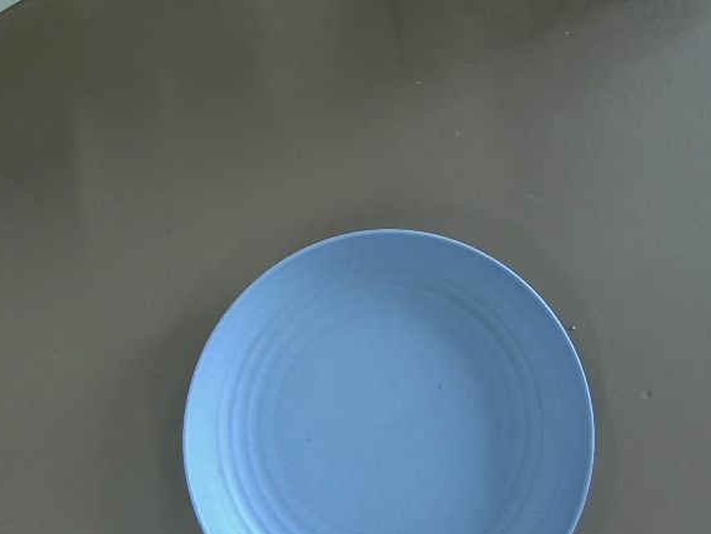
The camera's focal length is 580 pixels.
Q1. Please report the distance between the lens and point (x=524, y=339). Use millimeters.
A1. around 335 millimetres

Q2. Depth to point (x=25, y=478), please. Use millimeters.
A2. around 338 millimetres

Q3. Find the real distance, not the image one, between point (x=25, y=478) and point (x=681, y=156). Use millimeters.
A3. around 439 millimetres

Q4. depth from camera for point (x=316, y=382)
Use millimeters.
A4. around 343 millimetres

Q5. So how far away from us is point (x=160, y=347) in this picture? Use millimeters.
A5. around 346 millimetres

